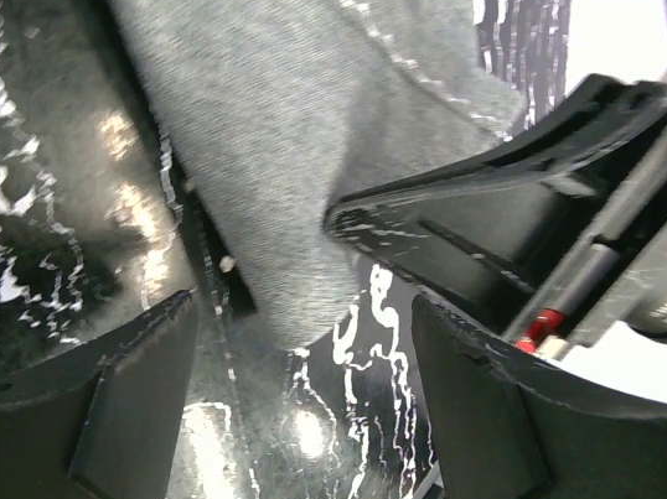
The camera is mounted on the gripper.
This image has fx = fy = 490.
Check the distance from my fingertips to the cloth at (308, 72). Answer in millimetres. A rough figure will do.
The cloth is 82mm away.
